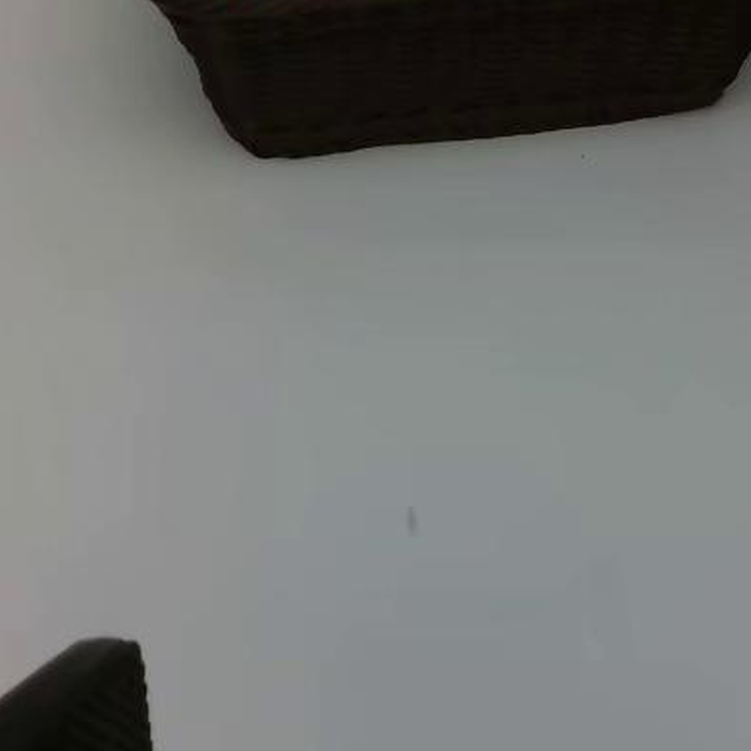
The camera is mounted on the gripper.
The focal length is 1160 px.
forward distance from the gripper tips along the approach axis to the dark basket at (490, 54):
0.416 m.
